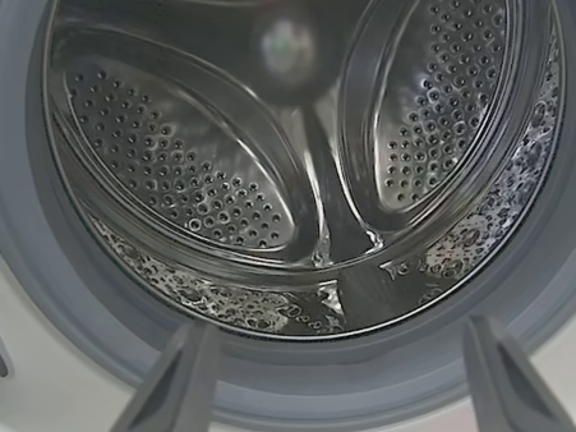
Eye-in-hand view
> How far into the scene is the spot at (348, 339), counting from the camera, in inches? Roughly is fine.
14
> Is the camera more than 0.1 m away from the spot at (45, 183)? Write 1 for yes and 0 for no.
1
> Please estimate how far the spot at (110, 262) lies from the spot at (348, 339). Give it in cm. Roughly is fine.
14
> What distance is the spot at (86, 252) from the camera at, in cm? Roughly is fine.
30
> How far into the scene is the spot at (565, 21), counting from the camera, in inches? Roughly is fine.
11
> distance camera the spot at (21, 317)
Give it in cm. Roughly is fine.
30
